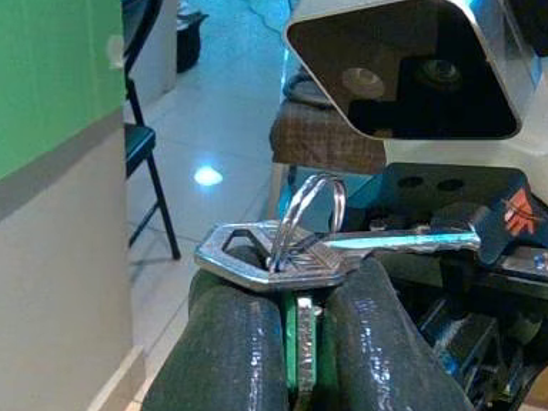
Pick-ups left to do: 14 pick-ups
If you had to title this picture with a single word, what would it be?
Grasp

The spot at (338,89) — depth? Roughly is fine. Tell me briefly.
Roughly 14 cm.

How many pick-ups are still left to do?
There are 14 pick-ups left to do.

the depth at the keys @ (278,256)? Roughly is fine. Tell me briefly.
Roughly 9 cm from the viewpoint.

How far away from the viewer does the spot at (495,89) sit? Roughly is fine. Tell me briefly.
It's roughly 12 cm from the lens.

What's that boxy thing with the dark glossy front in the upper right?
A camera or sensor housing

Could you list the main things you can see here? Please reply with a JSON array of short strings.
["key", "key ring", "gripper fingers", "camera housing", "folding chair", "brown cushioned seat", "tiled floor", "green and white wall"]

